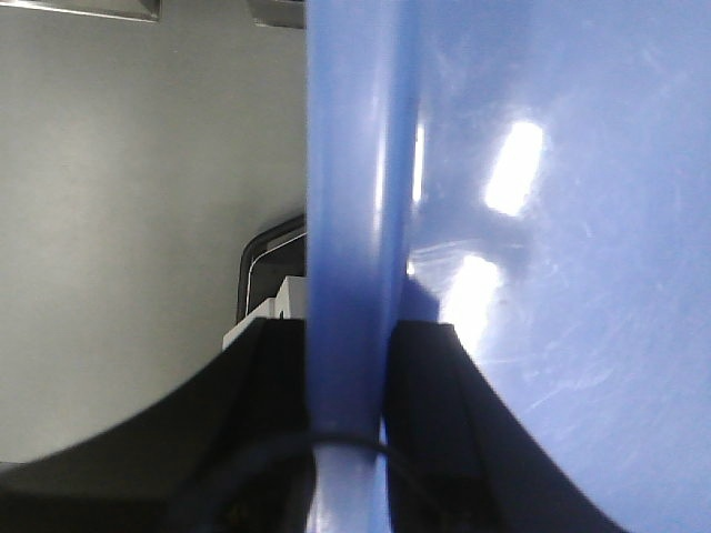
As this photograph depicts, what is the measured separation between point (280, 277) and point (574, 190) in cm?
92.3

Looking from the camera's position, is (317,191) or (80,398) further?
(80,398)

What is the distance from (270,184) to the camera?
43.59 inches

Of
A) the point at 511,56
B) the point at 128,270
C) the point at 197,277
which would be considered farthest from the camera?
the point at 197,277

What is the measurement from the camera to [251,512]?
7.6 centimetres

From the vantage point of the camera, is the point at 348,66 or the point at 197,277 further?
the point at 197,277

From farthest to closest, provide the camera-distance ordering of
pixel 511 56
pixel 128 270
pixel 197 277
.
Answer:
pixel 197 277 > pixel 128 270 > pixel 511 56

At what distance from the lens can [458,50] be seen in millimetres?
130

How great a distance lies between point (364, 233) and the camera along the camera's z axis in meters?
0.105

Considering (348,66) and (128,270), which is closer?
(348,66)

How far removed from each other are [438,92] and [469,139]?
13 mm

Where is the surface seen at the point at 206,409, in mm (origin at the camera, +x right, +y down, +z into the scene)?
(-20, 24, 79)

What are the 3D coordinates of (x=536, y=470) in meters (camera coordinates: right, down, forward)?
(0.024, 0.029, 0.070)

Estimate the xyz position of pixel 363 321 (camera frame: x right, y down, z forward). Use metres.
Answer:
(0.004, 0.015, 0.103)

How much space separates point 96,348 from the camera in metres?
0.920

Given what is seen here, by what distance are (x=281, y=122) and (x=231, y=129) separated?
0.114m

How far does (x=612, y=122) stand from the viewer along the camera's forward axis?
0.455ft

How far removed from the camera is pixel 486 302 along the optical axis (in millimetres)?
142

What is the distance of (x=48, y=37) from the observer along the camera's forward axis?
0.955 meters

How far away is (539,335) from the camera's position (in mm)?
146

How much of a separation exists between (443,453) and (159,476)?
3.6 centimetres

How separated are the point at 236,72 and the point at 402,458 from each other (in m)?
1.016

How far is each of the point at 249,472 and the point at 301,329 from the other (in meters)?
0.032
